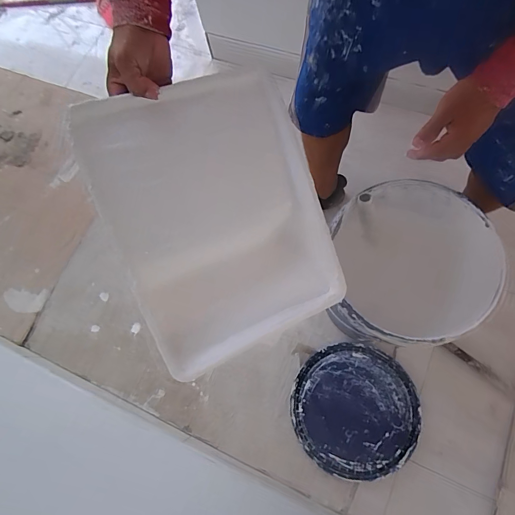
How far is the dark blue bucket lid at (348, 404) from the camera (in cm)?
88.0
